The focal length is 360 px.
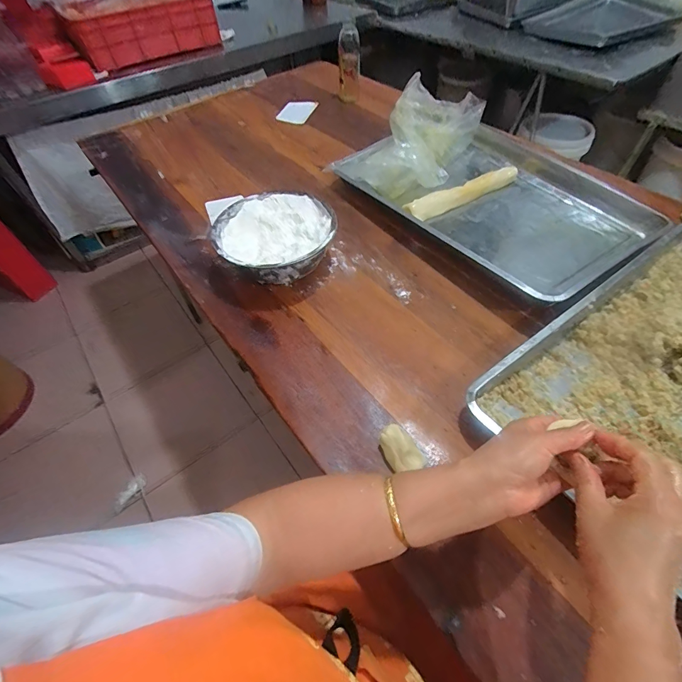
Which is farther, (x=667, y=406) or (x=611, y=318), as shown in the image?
(x=611, y=318)

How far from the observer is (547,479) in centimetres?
33.8

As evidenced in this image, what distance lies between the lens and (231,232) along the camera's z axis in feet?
2.314

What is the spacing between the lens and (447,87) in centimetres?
200.8

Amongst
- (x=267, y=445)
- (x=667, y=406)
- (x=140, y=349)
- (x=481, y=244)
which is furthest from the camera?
(x=140, y=349)

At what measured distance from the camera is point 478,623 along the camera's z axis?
367 millimetres

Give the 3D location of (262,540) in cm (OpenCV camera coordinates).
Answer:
(-6.8, 17.2, 31.1)

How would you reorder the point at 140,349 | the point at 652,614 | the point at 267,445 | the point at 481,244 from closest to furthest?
1. the point at 652,614
2. the point at 481,244
3. the point at 267,445
4. the point at 140,349

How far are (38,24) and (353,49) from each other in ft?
3.198

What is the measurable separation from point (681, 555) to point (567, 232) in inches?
25.67

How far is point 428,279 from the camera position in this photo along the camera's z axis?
664mm

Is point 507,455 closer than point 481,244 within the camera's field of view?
Yes

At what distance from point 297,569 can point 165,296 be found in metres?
1.555

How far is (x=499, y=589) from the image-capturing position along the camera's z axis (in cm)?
38.1

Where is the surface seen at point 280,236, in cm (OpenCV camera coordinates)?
(-11.8, -20.6, 71.0)

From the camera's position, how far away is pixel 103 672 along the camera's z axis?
0.155 m

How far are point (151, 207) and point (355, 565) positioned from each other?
91.8cm

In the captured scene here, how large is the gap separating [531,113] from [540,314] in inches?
55.47

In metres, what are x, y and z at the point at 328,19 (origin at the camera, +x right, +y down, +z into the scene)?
(-0.061, -1.509, 1.699)

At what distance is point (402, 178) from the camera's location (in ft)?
2.627

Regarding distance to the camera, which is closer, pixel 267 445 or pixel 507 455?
pixel 507 455

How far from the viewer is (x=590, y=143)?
1.571 m

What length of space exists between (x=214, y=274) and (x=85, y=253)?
1.421 meters
